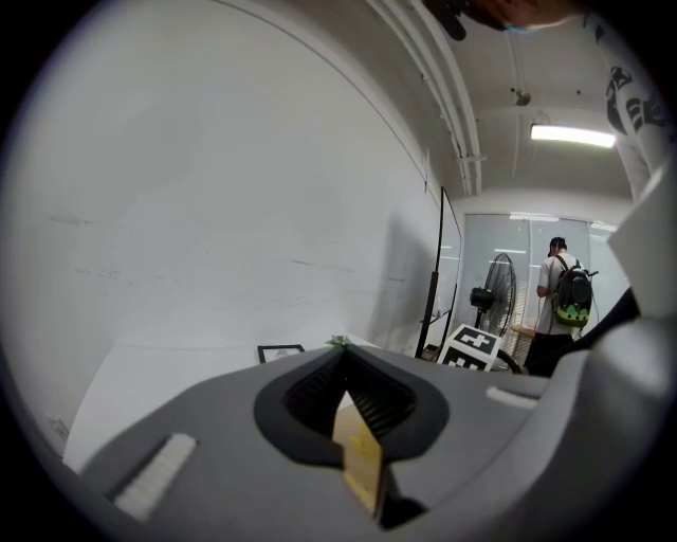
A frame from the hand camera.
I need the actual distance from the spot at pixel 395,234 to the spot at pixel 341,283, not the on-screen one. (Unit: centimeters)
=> 56
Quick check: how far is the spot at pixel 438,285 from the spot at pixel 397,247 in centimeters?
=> 37
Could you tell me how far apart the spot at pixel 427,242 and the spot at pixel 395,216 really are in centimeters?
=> 79
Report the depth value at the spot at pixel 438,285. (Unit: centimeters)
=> 87
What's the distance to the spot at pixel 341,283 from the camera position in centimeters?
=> 72
